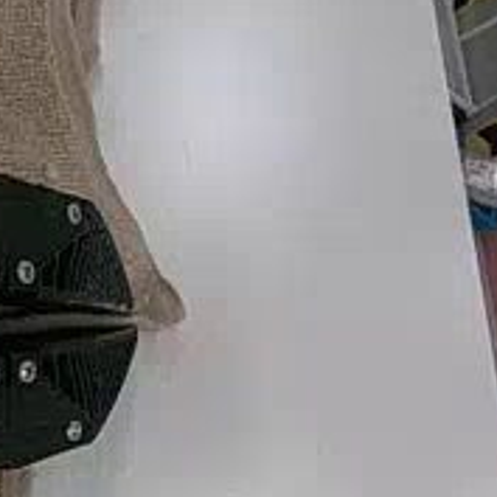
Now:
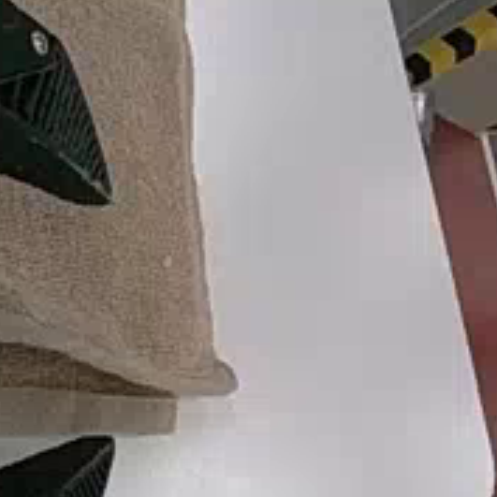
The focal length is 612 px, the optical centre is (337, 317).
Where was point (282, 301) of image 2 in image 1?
[234, 474]
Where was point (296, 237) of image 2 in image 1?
[271, 375]
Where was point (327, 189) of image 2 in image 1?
[329, 305]
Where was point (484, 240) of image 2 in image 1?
out of view
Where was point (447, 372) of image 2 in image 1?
out of view
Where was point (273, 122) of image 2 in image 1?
[259, 216]
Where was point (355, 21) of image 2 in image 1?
[395, 90]
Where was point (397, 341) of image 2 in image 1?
out of view
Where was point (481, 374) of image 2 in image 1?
out of view
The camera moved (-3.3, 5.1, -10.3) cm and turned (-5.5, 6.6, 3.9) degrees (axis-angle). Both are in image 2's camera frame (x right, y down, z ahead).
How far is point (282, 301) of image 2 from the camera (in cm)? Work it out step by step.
Same point in image 1: (234, 474)
Lens distortion: small
Without the rotation = (234, 474) rotated by (5.5, -6.6, -3.9) degrees = (172, 425)
Shift in y = 425 - 301 = 124 px
Pixels from centre = 425 - 317 = 108 px
Depth = (focal length * move down - pixels from centre * move ahead) / shift = (612 * 5.1 - 108 * (-10.3)) / 124 = (3121.2 - (-1112.4)) / 124 = 4233.6 / 124 = 34.1 cm
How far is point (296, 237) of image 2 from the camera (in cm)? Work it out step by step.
Same point in image 1: (271, 375)
Lens distortion: small
Without the rotation = (271, 375) rotated by (5.5, -6.6, -3.9) degrees = (201, 323)
Shift in x = 201 - 296 = -95 px
Pixels from centre = 201 - 337 = -136 px
Depth = (focal length * move right - pixels from centre * move ahead) / shift = (612 * (-3.3) - (-136) * (-10.3)) / (-95) = (-2019.6 - 1400.8) / (-95) = -3420.4 / (-95) = 36.0 cm
